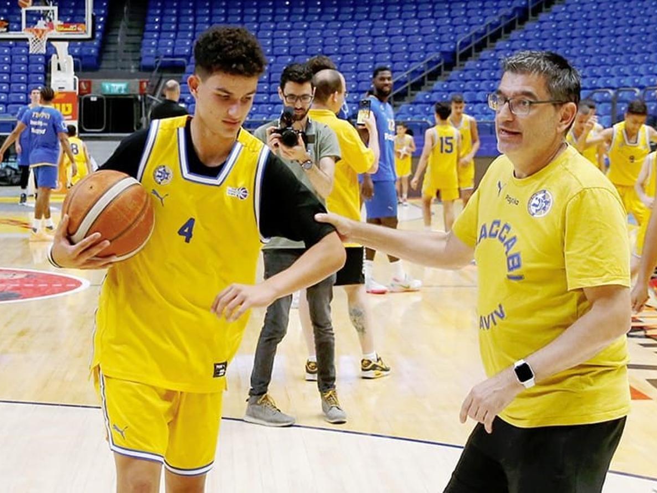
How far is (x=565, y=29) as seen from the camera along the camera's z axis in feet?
74.0

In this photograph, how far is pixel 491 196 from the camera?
2.77 meters

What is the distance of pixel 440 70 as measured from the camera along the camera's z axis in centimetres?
2333

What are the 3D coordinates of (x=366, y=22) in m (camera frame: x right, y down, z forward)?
(0.99, -5.85, 24.72)

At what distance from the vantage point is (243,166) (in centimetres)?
291

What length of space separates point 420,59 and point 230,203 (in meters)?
21.2

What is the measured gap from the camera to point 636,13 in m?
21.9

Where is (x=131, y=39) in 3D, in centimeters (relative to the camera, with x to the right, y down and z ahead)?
(-521, -548, 2500)

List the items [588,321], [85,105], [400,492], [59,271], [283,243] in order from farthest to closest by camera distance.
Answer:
1. [85,105]
2. [59,271]
3. [283,243]
4. [400,492]
5. [588,321]

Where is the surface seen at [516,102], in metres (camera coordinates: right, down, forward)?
(0.51, -0.39, 2.55)

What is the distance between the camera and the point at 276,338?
5.16 metres

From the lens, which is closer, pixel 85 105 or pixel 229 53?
pixel 229 53

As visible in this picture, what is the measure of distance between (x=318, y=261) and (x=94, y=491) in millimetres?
1869

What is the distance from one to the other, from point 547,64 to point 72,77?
606 inches

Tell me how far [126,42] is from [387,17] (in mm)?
6897

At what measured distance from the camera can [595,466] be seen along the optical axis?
2493 millimetres

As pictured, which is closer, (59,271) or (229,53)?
(229,53)

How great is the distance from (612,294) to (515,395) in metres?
0.35

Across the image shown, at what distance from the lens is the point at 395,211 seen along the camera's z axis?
817cm

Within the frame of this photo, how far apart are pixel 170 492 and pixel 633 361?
4.38 meters

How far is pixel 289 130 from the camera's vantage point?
4.20 meters

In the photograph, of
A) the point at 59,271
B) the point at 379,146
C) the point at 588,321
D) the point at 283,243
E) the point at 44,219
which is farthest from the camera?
the point at 44,219
